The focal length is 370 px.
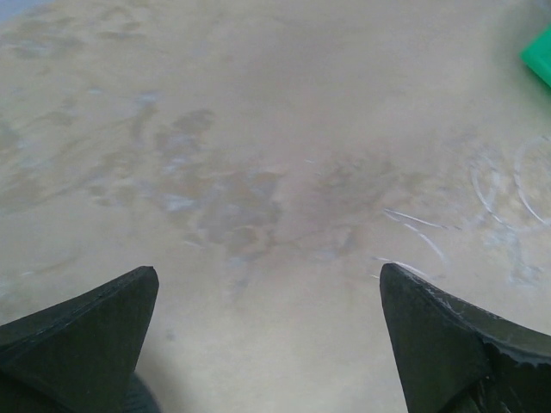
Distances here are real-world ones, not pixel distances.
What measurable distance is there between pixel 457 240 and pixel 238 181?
19.8 cm

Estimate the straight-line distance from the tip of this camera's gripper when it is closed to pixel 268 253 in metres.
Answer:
0.17

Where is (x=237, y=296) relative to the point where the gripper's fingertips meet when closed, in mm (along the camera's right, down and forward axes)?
(-29, 47, 157)

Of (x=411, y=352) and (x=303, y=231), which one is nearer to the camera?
(x=411, y=352)

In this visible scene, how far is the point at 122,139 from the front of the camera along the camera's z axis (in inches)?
13.06

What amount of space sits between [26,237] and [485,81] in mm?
438

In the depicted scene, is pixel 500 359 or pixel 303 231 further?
pixel 303 231

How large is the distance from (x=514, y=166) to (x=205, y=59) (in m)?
0.30

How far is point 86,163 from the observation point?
32.7 centimetres

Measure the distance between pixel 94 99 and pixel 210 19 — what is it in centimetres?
13.3

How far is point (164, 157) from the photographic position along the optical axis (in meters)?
0.33

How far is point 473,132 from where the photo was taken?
13.31 inches

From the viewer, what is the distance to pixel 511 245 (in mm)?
316

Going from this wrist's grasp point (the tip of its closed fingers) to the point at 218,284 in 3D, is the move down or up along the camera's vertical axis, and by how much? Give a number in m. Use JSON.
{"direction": "down", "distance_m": 0.038}

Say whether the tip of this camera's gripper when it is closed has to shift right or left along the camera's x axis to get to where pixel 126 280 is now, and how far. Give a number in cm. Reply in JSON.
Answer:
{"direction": "left", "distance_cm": 4.6}

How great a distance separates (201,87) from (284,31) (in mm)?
98

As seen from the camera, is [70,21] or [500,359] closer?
[500,359]

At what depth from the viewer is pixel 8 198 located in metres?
0.32

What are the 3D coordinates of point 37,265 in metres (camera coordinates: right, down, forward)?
(-0.196, 0.049, 0.308)

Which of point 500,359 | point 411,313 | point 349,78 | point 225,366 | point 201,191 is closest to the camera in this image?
point 500,359

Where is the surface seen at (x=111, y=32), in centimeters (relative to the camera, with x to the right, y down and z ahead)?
(-15.5, -16.5, 35.4)

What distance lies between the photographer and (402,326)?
119 mm

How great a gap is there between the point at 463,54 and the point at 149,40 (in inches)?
11.95

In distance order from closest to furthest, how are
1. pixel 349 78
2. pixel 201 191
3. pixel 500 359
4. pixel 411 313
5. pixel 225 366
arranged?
pixel 500 359, pixel 411 313, pixel 225 366, pixel 201 191, pixel 349 78

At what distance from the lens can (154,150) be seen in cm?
33.0

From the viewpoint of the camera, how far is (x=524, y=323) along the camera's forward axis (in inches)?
11.90

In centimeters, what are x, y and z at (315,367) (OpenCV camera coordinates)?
(3.2, 12.9, 29.4)
